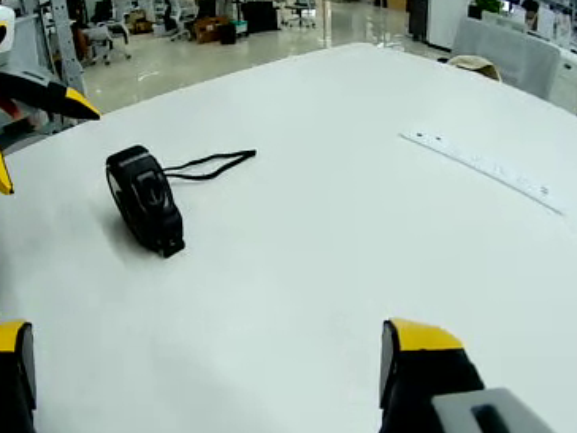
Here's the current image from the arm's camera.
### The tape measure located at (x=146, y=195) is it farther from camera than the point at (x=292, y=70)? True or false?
false

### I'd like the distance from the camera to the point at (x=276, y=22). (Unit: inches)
196.0 in

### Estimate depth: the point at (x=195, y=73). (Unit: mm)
3249 mm

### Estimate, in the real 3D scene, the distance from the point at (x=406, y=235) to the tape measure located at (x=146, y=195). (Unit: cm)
26.1 cm

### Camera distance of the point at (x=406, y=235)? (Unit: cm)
33.9 cm

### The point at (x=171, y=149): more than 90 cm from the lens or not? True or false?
false

